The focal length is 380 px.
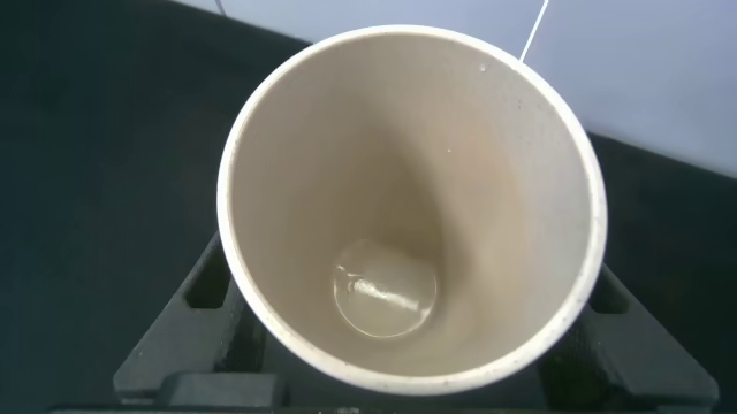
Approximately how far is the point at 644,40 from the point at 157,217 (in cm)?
49.0

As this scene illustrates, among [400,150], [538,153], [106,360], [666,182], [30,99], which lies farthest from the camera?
[30,99]

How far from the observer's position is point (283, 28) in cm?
48.5

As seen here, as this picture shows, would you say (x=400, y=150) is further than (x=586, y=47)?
No

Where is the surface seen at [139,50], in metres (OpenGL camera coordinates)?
(-0.294, 0.210, -0.482)

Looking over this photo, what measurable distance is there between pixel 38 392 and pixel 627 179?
59.7cm

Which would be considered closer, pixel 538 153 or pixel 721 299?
pixel 538 153

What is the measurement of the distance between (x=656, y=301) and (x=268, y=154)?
392 millimetres

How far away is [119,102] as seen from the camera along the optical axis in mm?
446

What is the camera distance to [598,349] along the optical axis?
0.072 meters

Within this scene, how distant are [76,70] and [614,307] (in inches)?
24.04

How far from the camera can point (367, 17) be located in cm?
42.3

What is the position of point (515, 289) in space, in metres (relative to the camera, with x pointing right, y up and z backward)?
(0.038, -0.020, -0.096)

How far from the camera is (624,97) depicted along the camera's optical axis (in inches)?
14.88

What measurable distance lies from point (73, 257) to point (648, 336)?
463 millimetres

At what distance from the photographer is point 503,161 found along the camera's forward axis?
0.337 feet

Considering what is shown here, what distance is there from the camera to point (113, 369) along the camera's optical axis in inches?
12.81

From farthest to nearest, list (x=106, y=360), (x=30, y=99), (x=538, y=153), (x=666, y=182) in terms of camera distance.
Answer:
1. (x=30, y=99)
2. (x=666, y=182)
3. (x=106, y=360)
4. (x=538, y=153)

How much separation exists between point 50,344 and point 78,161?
0.197 meters

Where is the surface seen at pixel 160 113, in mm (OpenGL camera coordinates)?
(-241, 115, -437)

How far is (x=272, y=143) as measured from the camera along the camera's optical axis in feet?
0.304

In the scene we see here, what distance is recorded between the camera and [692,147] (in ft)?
1.281

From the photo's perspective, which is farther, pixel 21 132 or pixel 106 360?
pixel 21 132
